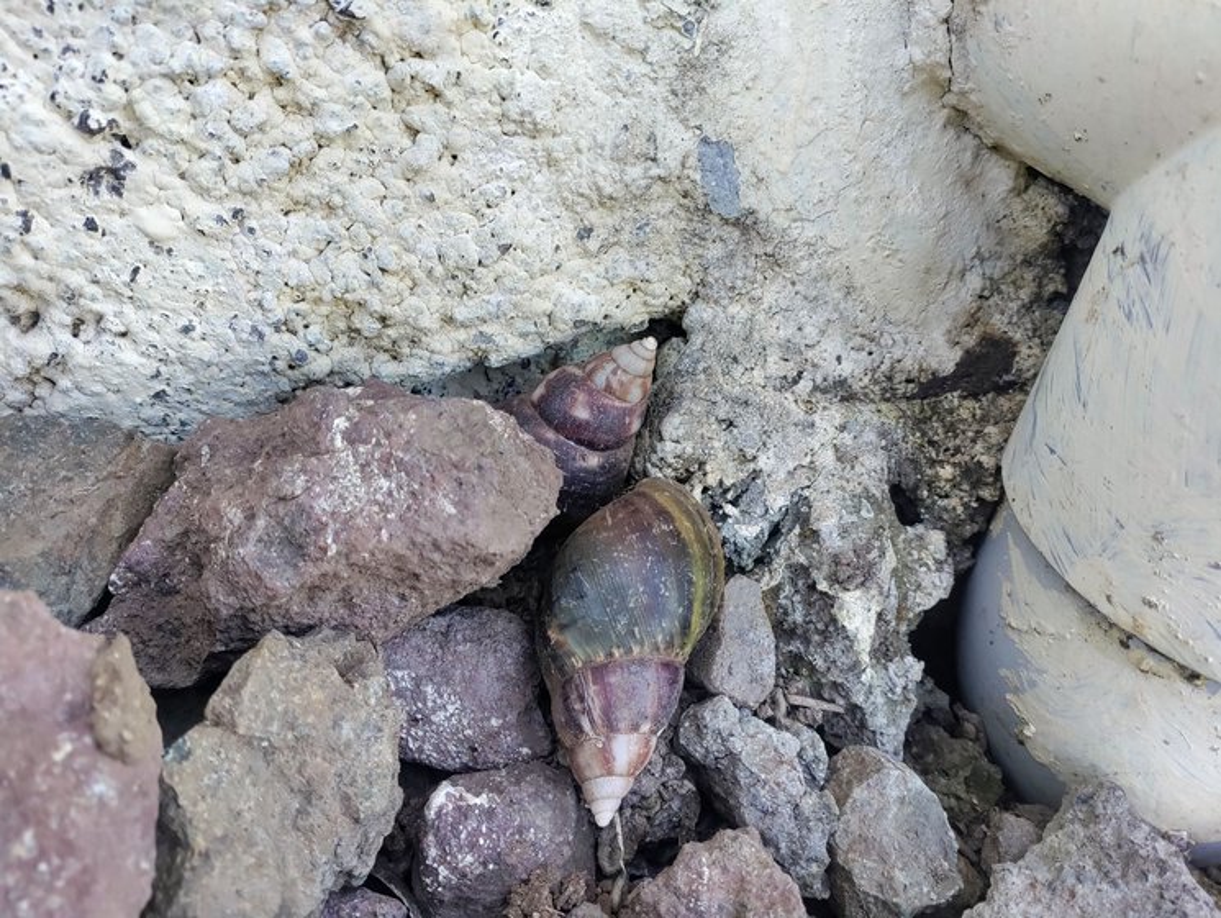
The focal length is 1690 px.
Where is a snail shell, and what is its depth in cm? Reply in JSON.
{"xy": [628, 630], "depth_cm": 34.9}
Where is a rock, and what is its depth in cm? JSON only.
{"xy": [326, 525], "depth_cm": 31.7}
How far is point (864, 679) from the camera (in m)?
0.367
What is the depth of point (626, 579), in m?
0.349
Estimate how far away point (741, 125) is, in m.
0.352
